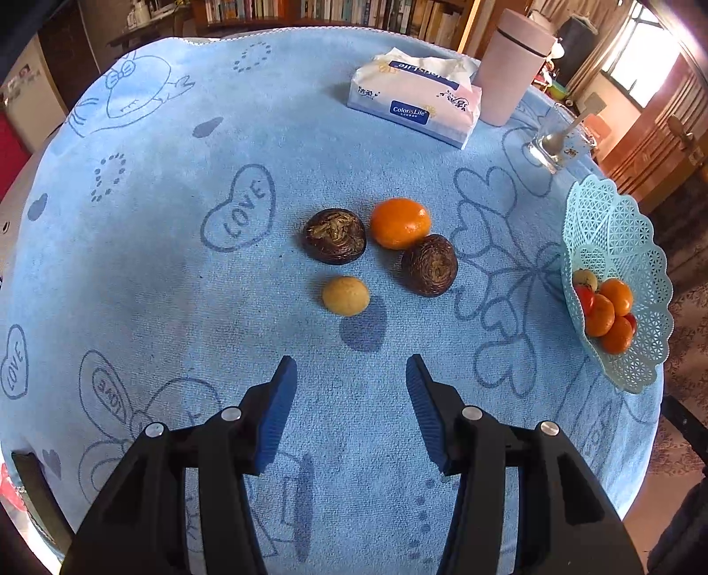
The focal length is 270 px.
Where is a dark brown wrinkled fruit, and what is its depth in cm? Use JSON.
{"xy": [335, 235], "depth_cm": 16.7}
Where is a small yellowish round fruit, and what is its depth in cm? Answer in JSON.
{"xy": [345, 295], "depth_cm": 15.8}
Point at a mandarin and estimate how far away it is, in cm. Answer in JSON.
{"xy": [401, 222], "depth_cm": 16.8}
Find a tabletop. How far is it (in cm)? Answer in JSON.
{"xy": [146, 248], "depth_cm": 17.1}
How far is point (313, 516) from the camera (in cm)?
12.7
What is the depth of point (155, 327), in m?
0.157
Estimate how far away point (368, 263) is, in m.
0.187
